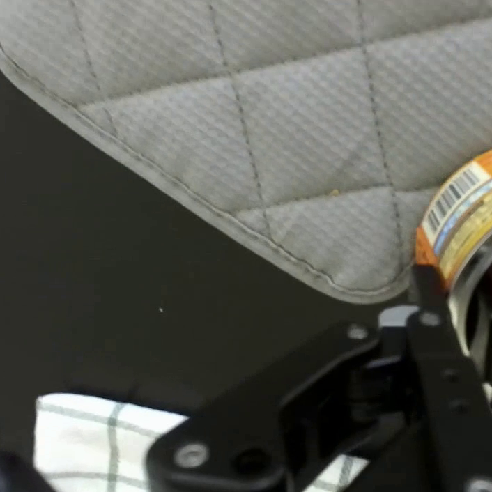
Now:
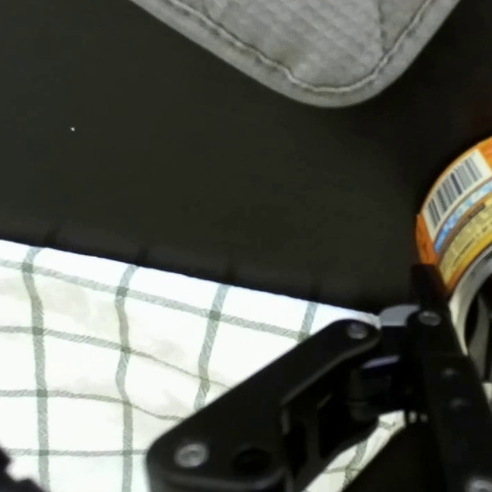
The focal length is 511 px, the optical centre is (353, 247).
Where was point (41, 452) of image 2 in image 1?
out of view
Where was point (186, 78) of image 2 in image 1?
[251, 278]
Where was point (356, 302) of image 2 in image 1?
hidden
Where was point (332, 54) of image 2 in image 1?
[363, 266]
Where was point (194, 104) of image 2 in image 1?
[256, 297]
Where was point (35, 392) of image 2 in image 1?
out of view
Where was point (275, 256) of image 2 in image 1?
hidden
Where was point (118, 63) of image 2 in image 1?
[202, 267]
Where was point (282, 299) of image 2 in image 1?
hidden
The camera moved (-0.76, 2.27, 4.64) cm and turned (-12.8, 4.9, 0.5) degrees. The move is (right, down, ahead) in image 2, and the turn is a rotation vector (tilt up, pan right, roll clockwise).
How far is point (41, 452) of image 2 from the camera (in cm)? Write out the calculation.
In image 1: out of view, so can't triangulate
Depth ≈ 26.0 cm
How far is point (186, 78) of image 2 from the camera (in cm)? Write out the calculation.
In image 1: (251, 278)
Lens distortion: small
With the camera's turn undone = (251, 278) rotated by (12.8, -4.9, -0.5) degrees = (203, 164)
Shift in y = 164 − 78 = 86 px
Pixels from centre = 164 − 247 = -83 px
Depth = (focal length × move down − pixels from centre × move ahead) / shift = (511 × 2.27 − (-83) × 4.64) / 86 = (1159.97 − (-385.12)) / 86 = 1545.09 / 86 = 18.0 cm
